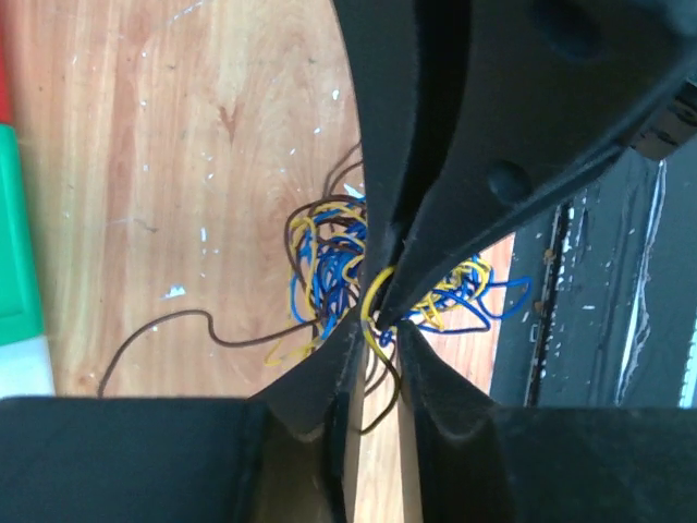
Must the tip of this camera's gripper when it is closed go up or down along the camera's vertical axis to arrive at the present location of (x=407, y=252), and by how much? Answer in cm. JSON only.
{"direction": "up", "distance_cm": 2.2}

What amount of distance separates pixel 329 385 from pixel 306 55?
26.8 centimetres

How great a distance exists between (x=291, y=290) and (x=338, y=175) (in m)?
0.083

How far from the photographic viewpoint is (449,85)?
0.073m

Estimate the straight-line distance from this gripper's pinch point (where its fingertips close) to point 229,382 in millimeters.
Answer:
209

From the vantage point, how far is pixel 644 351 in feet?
1.116

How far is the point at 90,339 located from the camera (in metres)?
0.317

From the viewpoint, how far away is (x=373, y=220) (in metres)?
0.107

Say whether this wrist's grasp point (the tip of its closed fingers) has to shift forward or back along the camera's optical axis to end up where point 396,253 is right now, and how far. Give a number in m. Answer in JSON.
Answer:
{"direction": "back", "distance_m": 0.037}

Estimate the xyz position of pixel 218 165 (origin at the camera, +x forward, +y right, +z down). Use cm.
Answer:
(31.0, -8.3, -6.2)

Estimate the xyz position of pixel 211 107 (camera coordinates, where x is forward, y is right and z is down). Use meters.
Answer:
(0.306, -0.086, -0.098)

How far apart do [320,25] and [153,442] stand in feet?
1.039

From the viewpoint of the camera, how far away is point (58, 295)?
313 mm

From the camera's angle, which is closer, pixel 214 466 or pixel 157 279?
pixel 214 466

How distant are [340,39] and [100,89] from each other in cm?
15.2

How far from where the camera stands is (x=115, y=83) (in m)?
0.301

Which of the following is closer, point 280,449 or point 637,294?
point 280,449

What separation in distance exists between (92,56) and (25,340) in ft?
0.571

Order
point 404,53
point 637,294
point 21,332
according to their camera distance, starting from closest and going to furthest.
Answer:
point 404,53
point 21,332
point 637,294

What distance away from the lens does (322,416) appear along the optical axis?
0.233 feet

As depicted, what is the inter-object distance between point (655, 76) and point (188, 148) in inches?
11.84

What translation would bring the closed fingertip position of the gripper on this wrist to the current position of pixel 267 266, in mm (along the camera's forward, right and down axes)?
(170, -64, -17)

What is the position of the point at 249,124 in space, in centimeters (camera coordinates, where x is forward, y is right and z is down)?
(30.9, -6.3, -8.8)

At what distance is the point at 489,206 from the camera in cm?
7.9

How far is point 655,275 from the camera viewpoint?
33.5cm

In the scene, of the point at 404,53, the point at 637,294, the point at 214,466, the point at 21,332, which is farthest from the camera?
the point at 637,294
